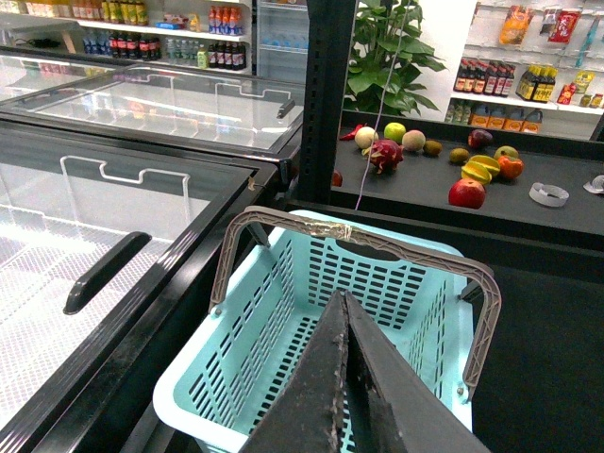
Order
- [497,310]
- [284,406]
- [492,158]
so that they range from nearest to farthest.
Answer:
1. [284,406]
2. [497,310]
3. [492,158]

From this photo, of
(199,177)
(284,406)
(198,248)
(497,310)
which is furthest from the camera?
(199,177)

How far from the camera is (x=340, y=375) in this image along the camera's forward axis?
0.07 meters

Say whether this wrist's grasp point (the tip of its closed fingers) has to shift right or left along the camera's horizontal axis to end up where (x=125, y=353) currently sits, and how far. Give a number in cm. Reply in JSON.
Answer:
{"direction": "left", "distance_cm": 20.9}

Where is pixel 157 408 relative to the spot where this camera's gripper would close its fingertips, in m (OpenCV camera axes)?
(-0.141, 0.141, 0.235)

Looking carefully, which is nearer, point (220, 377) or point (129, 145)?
point (220, 377)

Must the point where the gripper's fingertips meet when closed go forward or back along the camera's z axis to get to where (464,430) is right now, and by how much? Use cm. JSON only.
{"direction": "back", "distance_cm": 4.2}

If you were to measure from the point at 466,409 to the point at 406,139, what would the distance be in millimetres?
1189

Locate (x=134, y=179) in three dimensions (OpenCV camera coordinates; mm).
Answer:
(-402, -124, 900)

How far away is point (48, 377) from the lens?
0.41 m

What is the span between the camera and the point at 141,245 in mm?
594

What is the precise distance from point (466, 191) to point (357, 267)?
0.59 meters

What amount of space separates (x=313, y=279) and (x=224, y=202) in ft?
0.73

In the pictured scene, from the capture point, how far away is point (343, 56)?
752 mm

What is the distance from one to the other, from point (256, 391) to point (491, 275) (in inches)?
14.64

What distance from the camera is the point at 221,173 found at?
2.811ft

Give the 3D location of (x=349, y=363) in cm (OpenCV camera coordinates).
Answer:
(1.0, 2.8, 8.1)

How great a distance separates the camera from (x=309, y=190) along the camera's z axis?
0.90 m

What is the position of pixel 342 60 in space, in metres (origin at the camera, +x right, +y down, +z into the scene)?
(0.081, -0.344, 0.756)

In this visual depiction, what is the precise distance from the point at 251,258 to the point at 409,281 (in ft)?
0.90

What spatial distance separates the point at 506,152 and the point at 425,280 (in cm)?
97.2

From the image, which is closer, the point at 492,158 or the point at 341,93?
the point at 341,93

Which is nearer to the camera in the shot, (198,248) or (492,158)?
(198,248)

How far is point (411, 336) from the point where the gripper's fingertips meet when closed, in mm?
591

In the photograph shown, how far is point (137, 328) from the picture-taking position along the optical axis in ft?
1.48

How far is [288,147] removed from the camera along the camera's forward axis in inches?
38.12

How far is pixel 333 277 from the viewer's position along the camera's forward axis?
25.87 inches
